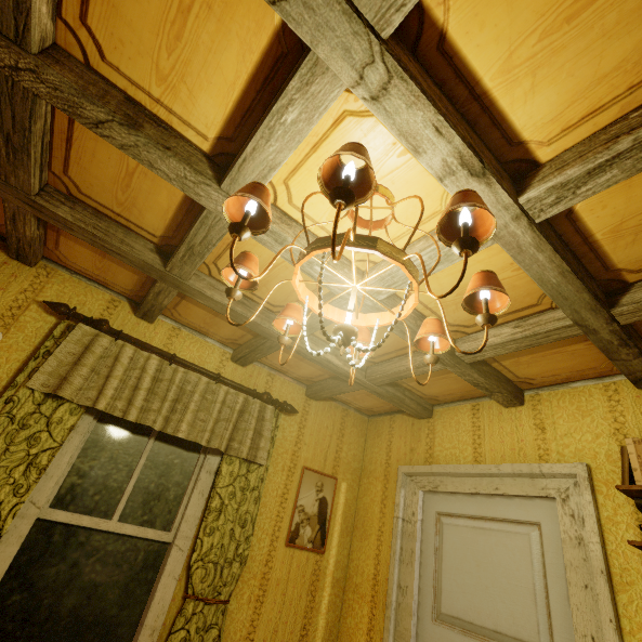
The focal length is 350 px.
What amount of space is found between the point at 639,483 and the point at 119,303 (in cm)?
350

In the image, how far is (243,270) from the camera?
4.55ft

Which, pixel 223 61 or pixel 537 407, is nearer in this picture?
pixel 223 61

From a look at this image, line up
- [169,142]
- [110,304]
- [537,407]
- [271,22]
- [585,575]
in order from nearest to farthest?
[271,22] < [169,142] < [585,575] < [537,407] < [110,304]

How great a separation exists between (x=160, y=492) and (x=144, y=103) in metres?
2.50

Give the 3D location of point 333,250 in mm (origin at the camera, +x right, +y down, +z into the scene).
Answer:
(33, -169, 831)

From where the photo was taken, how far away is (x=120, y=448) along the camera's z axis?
254cm

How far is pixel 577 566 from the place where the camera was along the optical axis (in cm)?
196

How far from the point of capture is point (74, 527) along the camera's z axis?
7.43 feet

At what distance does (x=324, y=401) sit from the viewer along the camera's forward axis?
364 centimetres

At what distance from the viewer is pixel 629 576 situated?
178 cm

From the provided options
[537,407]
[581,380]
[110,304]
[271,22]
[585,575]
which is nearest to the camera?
[271,22]

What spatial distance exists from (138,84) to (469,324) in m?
2.02

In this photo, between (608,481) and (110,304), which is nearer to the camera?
(608,481)

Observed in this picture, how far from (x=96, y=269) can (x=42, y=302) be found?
410mm

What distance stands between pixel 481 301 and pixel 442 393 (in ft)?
6.55

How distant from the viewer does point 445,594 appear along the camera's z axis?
2.49 meters

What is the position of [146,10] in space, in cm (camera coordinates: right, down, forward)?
(-56, -100, 112)

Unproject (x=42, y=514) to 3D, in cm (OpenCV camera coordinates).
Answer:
(-169, 118, 217)

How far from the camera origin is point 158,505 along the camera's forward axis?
257cm

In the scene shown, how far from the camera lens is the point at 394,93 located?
1.04 m

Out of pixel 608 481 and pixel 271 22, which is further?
pixel 608 481

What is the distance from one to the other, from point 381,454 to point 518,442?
4.55 feet
